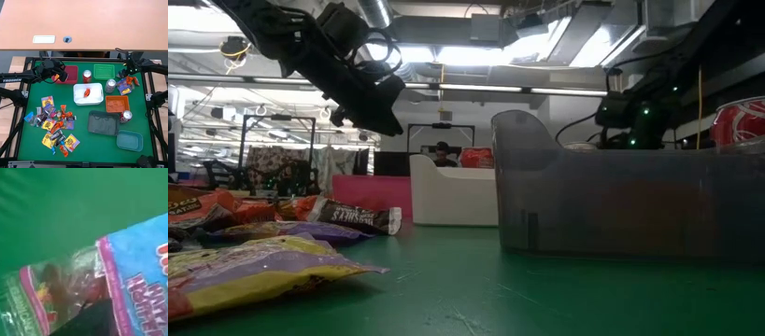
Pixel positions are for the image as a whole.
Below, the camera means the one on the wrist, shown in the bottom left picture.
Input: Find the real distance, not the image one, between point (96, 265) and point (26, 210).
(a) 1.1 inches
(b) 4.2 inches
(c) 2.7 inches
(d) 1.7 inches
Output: d
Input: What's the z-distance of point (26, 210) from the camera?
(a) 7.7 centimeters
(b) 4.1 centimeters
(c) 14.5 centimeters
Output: c
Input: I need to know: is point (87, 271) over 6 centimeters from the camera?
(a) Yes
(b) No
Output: a
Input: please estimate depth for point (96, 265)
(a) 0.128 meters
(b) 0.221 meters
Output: a
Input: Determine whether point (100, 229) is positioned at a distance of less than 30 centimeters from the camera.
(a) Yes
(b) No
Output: a
